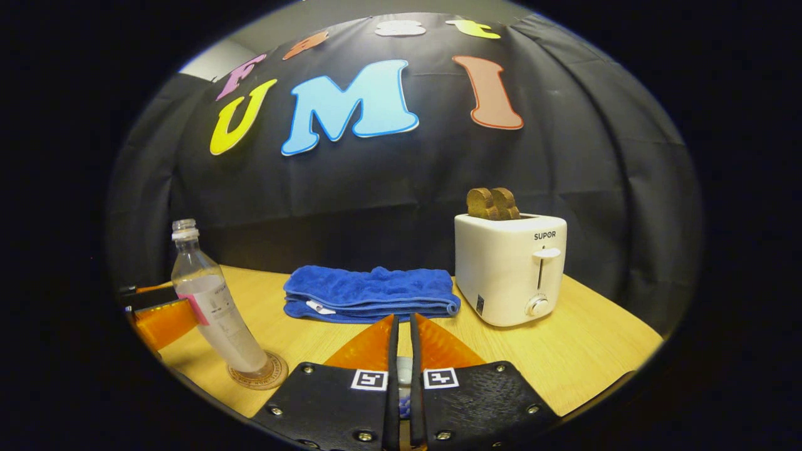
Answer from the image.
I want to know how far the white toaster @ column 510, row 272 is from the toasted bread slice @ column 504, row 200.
Best guess: 14.0 cm.
